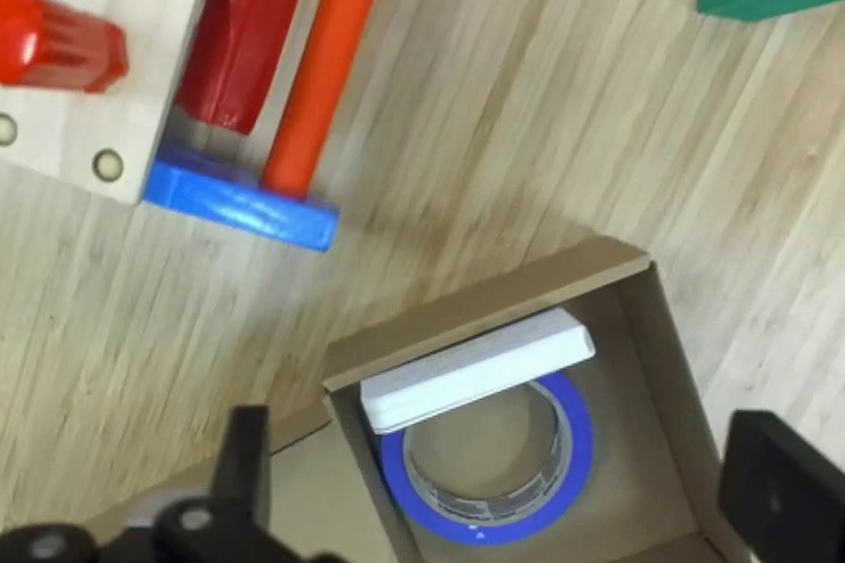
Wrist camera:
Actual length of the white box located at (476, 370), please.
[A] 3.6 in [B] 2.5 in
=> A
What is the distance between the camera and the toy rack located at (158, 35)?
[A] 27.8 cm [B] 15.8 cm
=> A
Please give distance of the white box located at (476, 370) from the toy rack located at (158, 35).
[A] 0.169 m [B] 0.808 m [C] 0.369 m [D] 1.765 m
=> A
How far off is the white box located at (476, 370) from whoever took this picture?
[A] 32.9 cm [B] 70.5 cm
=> A
